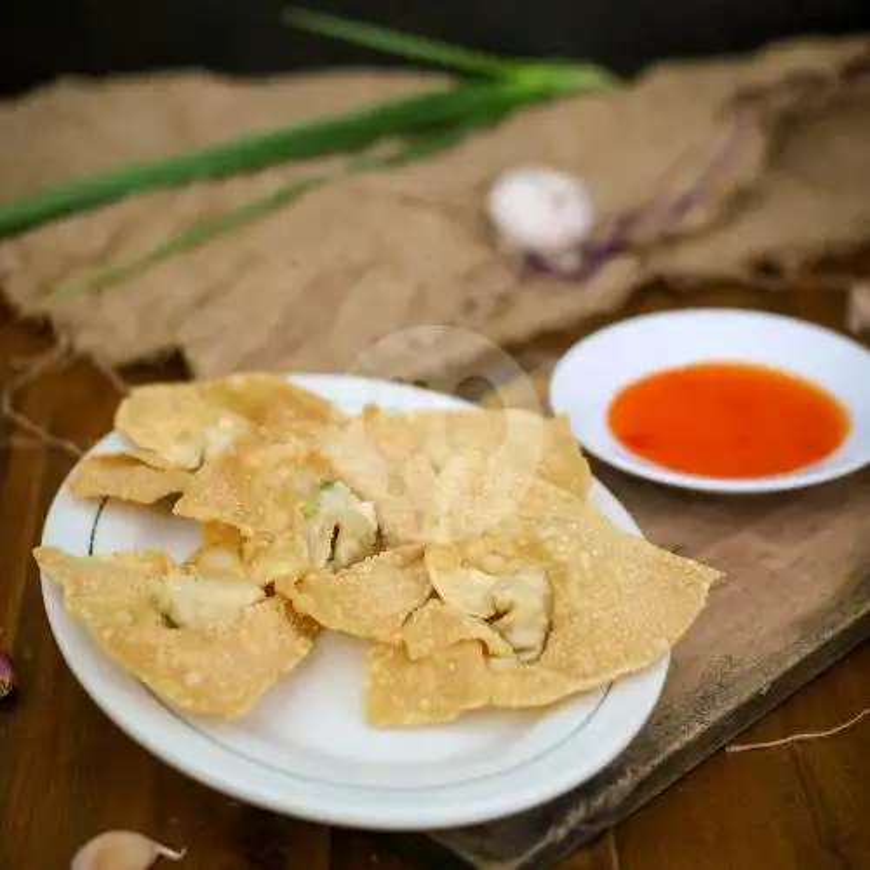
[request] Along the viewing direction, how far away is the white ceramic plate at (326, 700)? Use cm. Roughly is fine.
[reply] About 73 cm
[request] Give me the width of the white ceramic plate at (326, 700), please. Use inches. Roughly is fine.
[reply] About 7 in
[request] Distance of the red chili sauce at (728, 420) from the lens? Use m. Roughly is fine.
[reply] About 0.92 m
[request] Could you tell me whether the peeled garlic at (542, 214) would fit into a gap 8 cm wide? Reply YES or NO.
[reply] YES
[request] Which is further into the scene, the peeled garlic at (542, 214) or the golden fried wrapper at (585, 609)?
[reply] The peeled garlic
